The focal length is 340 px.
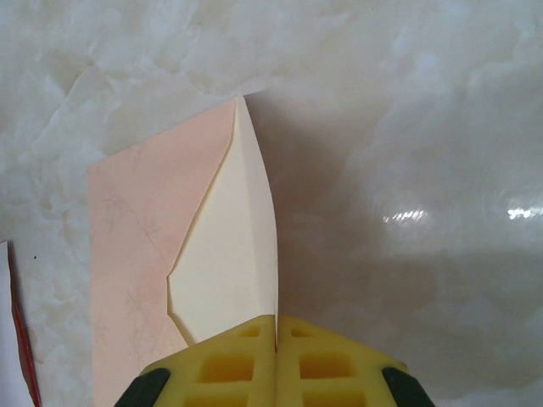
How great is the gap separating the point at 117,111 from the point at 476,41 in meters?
0.171

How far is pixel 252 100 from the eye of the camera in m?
0.144

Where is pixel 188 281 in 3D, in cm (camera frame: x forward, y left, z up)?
(16.1, 4.0, -3.6)

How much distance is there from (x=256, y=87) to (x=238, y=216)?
5.6 centimetres

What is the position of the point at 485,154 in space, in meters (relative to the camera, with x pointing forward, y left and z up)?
(0.106, -0.069, 0.017)

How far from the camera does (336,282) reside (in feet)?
0.430

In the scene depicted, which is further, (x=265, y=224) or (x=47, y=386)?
(x=47, y=386)

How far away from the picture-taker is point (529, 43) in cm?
10.0

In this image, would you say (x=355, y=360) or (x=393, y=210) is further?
(x=393, y=210)

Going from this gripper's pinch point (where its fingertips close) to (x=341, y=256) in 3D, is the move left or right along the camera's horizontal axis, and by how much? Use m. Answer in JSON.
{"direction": "right", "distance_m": 0.026}

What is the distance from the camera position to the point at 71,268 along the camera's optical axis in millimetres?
211

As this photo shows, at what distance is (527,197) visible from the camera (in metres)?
0.102

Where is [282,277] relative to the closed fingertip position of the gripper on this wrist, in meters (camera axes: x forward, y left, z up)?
(0.048, -0.004, 0.005)

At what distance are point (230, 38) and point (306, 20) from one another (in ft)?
0.119

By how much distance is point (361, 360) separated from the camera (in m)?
0.067

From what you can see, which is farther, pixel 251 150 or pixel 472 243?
pixel 251 150

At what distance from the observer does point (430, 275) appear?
115mm

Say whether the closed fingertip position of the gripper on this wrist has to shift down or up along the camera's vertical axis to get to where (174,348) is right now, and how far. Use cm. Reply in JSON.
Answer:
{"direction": "down", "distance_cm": 3.6}

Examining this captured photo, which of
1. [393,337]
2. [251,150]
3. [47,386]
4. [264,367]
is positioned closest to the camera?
[264,367]

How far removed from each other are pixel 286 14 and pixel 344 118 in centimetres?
5.0

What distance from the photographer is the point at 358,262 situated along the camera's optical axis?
127mm

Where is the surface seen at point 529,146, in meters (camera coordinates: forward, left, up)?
(0.101, -0.079, 0.019)

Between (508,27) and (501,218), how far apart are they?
59 mm

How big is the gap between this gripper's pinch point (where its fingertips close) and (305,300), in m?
0.046

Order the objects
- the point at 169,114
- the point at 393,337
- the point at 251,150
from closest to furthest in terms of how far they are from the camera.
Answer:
the point at 393,337, the point at 251,150, the point at 169,114

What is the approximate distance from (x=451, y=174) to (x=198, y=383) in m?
0.099

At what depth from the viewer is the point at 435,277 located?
11.5 centimetres
